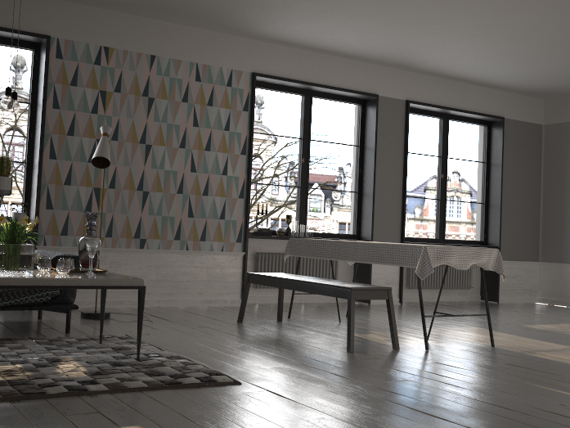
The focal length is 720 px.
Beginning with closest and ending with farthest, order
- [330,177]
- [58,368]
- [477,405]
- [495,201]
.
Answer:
[477,405], [58,368], [495,201], [330,177]

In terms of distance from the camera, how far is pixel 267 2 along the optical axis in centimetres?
681

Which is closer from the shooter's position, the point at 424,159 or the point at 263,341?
the point at 263,341

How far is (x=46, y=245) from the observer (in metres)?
6.91

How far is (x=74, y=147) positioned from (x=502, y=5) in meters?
4.27

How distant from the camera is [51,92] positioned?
693 cm

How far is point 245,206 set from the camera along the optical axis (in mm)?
8082

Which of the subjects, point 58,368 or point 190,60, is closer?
point 58,368

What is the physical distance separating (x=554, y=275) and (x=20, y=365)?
27.7 ft

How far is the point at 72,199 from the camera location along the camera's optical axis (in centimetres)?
704

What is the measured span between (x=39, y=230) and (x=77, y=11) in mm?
2186

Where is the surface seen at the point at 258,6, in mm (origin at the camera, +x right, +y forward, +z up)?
(-261, 6946, 2003)

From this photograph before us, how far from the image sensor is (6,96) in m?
4.16

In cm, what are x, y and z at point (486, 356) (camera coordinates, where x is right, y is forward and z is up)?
(147, 536, -104)

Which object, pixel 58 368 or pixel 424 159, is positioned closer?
pixel 58 368

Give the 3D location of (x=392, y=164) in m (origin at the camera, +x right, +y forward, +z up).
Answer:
(1.36, 9.25, 0.64)

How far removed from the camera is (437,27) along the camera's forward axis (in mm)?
7390

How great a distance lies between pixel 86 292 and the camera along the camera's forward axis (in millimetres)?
7119

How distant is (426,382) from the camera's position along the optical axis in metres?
4.25

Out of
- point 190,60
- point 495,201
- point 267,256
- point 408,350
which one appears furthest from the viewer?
point 495,201

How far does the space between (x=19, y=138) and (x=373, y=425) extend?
3636 cm

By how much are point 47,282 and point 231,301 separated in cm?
407

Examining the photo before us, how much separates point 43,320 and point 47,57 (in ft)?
8.38
